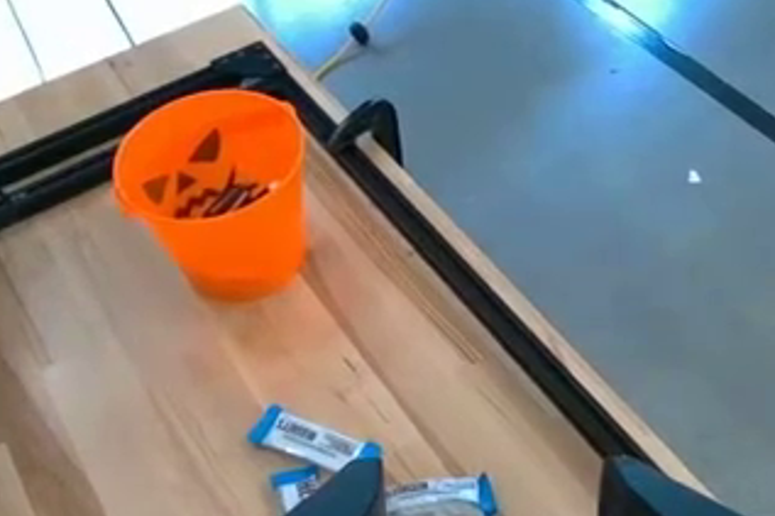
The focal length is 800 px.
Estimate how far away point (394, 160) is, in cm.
80.3
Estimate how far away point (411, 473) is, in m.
0.577
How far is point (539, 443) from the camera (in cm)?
58.7
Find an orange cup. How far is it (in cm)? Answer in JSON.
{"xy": [209, 157], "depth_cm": 68.4}
